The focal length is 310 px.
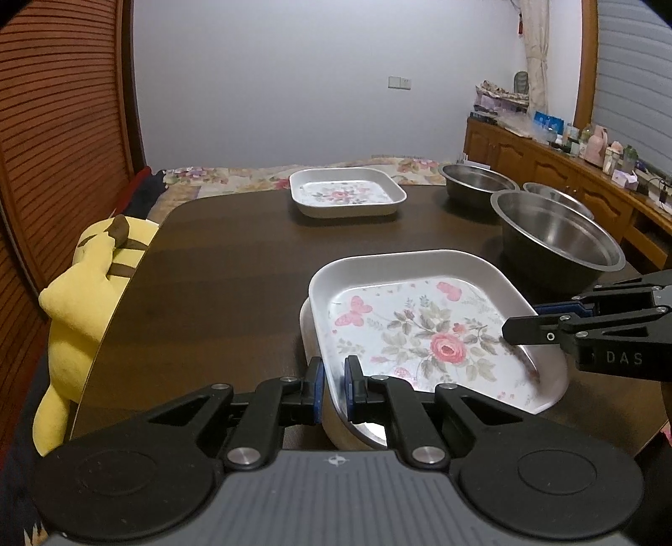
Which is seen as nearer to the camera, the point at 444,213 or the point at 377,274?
the point at 377,274

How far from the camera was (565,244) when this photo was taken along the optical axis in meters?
0.322

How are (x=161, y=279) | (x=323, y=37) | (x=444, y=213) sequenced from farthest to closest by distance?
(x=323, y=37) > (x=444, y=213) > (x=161, y=279)

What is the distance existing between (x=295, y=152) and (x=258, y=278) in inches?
76.83

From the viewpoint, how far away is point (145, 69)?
1338mm

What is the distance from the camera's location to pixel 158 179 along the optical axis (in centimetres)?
105.6

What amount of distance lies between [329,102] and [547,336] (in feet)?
6.845

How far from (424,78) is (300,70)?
2.800 ft

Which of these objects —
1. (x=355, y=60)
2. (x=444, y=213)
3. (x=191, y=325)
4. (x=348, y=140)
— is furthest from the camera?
(x=348, y=140)

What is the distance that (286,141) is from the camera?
1.906 metres

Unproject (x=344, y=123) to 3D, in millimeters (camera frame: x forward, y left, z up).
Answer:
(1902, -16, 1144)

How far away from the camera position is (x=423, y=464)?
0.056m

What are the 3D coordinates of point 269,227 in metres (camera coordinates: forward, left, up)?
(0.352, 0.084, 0.076)

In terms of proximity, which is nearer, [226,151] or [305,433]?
[305,433]

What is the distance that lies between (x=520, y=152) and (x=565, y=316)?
1.860 metres

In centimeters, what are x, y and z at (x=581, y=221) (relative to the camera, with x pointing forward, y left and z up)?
(30.4, -30.4, 9.0)

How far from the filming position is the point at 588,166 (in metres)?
1.149

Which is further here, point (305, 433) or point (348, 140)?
point (348, 140)

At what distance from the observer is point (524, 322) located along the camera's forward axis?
17.1 cm

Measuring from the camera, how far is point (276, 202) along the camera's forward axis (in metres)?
0.404

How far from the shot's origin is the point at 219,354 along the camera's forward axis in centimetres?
20.6

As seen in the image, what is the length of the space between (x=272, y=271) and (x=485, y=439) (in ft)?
0.813

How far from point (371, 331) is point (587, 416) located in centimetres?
17.5
